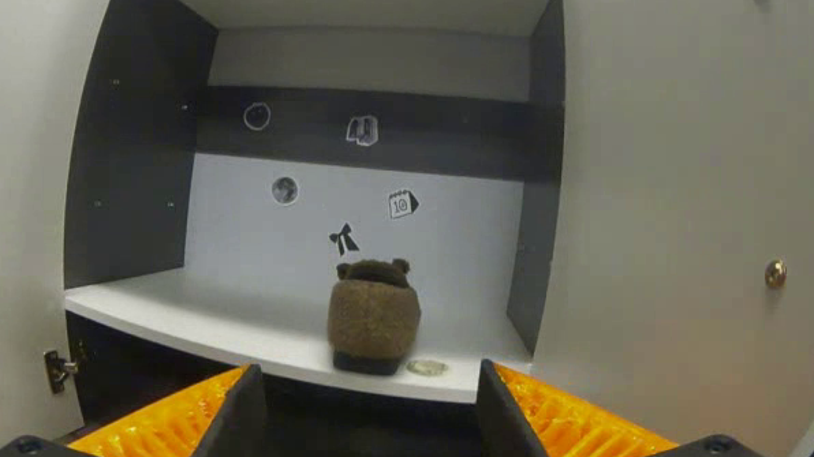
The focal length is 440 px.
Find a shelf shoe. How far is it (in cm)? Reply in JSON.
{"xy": [373, 318], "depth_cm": 33.1}
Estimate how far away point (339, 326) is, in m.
0.338
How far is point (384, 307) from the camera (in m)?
0.335
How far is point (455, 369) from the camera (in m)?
0.360
